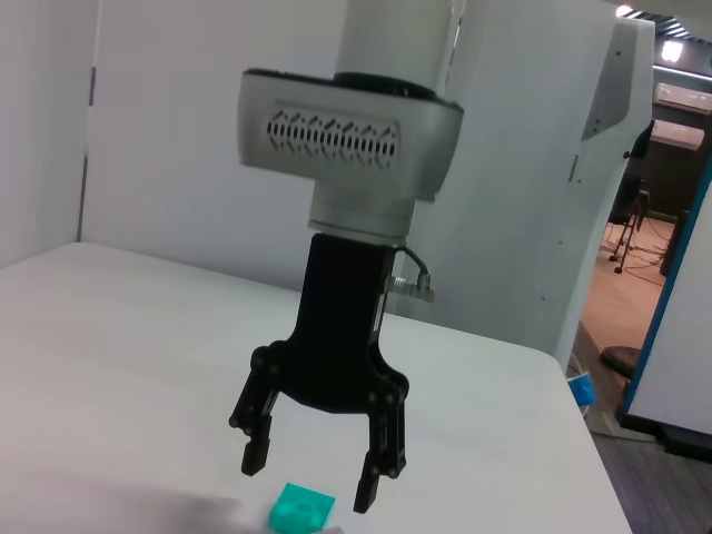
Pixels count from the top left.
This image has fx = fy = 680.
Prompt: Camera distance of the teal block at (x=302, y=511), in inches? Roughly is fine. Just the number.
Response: 15

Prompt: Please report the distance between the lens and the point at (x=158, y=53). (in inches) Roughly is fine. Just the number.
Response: 30

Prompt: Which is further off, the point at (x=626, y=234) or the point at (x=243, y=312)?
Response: point at (x=626, y=234)

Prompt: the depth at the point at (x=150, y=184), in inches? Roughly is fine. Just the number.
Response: 32

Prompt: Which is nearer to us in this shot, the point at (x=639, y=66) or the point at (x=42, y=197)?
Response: point at (x=42, y=197)

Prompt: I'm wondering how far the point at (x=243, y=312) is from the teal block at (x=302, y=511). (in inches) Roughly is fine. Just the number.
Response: 13

